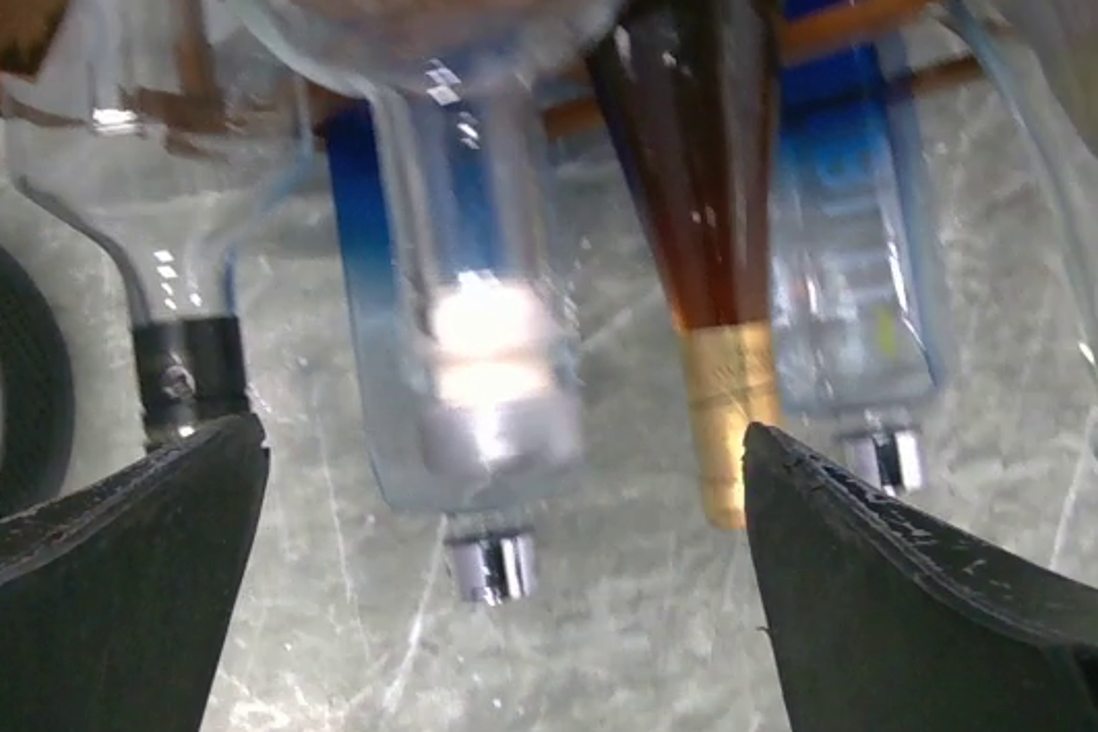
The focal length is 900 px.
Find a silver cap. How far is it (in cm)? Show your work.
Position in the image: (486, 559)
Edges: (454, 575), (533, 563)
Apparent span = √((533 - 454)² + (575 - 563)²) = 80 px
Real span ≈ 2.9 cm
Depth = focal length · real span / apparent span = 900 · 2.9 / 80 = 32.6 cm
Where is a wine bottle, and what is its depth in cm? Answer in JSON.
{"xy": [683, 67], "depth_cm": 26.0}
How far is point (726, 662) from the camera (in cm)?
40.8
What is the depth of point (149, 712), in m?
0.106
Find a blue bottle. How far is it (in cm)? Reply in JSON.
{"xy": [852, 222], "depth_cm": 37.7}
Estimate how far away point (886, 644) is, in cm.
8.9
